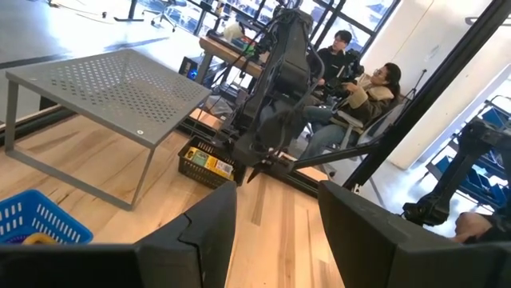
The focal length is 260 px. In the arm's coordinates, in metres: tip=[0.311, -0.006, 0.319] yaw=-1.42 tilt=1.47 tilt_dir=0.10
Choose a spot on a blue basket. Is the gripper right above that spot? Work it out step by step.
Blue basket: at (33, 215)
Spot straight below the gripper: below the picture
Gap right in the picture: about -0.209 m
Gap up in the picture: about 0.181 m
Picture right, in the arm's axes = (cos(yaw), sin(yaw)) = (cos(-1.42), sin(-1.42)) = (0.150, -0.989)
Picture up, in the arm's axes = (-sin(yaw), cos(yaw)) = (0.989, 0.150)
Move = gap right * picture right + gap up * picture up = -0.209 * (0.150, -0.989) + 0.181 * (0.989, 0.150) = (0.148, 0.234) m
New position = tip + move = (0.311, -0.006) + (0.148, 0.234) = (0.459, 0.228) m
Length of the move = sqrt(0.148^2 + 0.234^2) = 0.277 m
Lined up (within 0.02 m)? 0.277 >= 0.02, so no
